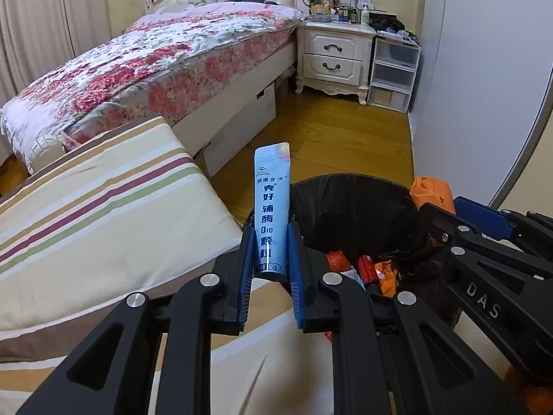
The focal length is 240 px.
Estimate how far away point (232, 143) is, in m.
1.206
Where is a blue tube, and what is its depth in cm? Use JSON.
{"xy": [271, 161], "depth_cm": 15.0}
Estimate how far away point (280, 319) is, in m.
0.135
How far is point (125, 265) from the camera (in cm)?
16.2
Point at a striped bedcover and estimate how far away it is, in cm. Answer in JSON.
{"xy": [128, 217], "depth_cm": 19.7}
